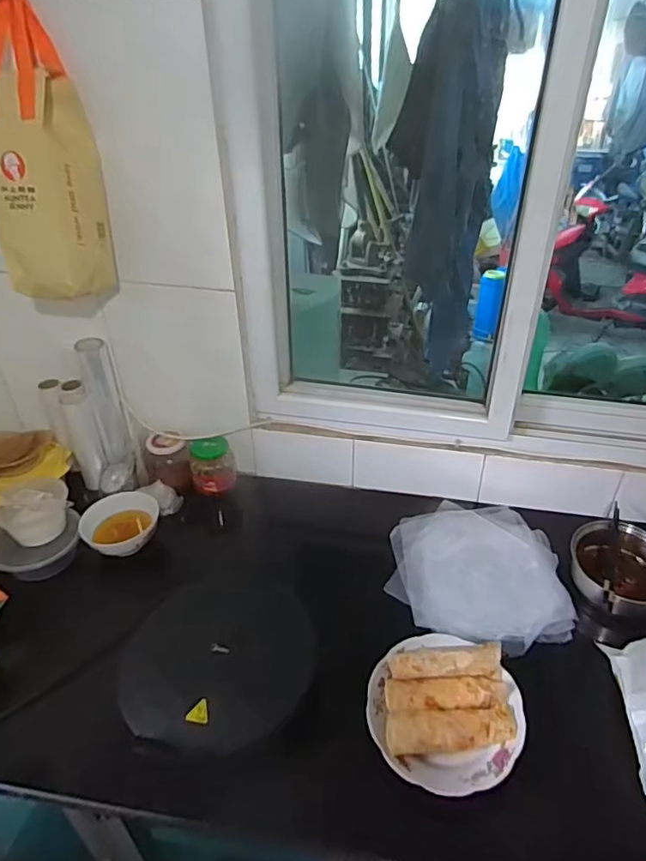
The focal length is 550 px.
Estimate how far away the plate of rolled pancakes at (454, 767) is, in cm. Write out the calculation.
Edge pixels: (445, 634), (445, 797)
True span: about 21.7 cm
Span in the image = 797 - 634 = 163 px
Depth = focal length * true span / span in the image = 550 * 21.7 / 163 = 73.2 cm
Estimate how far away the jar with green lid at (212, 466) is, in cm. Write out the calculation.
Edge pixels: (213, 436), (213, 496)
True span: about 11.8 cm
Span in the image = 496 - 436 = 60 px
Depth = focal length * true span / span in the image = 550 * 11.8 / 60 = 108.2 cm
